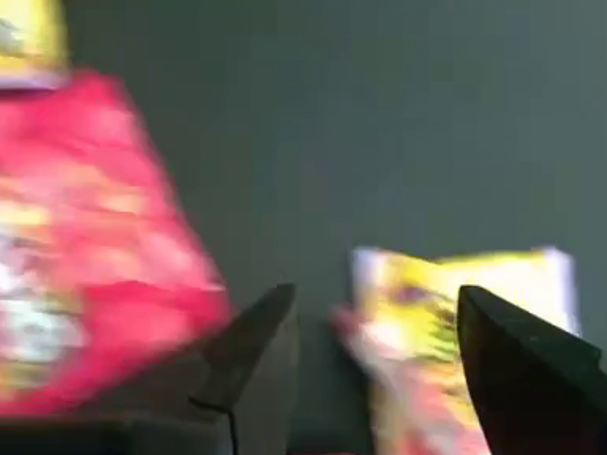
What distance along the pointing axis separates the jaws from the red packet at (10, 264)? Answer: Close to 25mm.
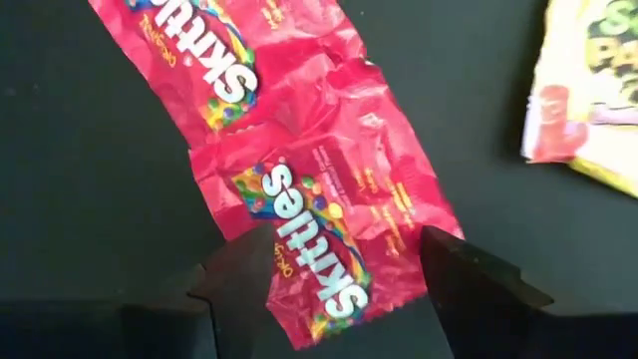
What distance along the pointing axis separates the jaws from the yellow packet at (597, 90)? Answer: Close to 12mm.
